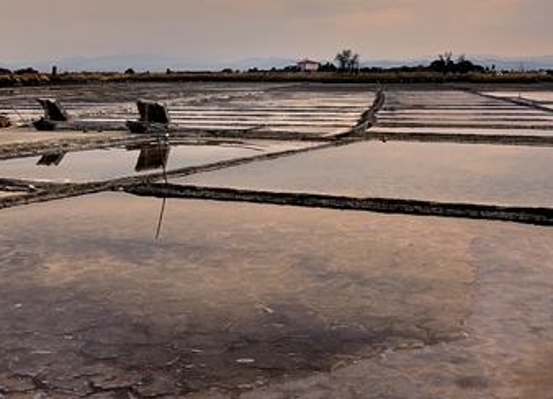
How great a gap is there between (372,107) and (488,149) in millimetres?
15946

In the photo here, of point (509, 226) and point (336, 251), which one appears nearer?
point (336, 251)

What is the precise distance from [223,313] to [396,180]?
6.48 meters

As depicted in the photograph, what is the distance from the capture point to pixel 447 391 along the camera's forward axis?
145 inches

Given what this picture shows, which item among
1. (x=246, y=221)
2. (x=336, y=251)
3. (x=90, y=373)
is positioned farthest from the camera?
(x=246, y=221)

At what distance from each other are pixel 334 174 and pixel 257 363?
7.62 m

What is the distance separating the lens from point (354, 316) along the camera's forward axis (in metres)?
4.71

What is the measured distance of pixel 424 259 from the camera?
6.25 m

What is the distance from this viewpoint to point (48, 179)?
33.3ft

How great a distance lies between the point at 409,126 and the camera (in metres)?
21.0

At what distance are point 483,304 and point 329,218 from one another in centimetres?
295

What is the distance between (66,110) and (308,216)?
21755 mm

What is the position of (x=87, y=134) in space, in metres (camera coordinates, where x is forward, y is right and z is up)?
(17.05, -4.21, 1.44)

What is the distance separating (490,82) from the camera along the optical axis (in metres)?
68.9

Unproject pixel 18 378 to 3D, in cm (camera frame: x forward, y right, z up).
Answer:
(350, -119, -83)

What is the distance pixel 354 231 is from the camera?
728cm

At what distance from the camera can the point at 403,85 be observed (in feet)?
211

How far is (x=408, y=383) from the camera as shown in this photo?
374 cm

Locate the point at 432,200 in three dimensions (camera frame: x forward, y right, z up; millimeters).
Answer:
(9054, 1665, 0)

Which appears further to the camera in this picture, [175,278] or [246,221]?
[246,221]

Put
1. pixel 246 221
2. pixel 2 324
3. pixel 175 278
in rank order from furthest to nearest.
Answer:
1. pixel 246 221
2. pixel 175 278
3. pixel 2 324

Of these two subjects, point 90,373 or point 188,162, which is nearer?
point 90,373

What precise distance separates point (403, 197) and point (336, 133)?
358 inches
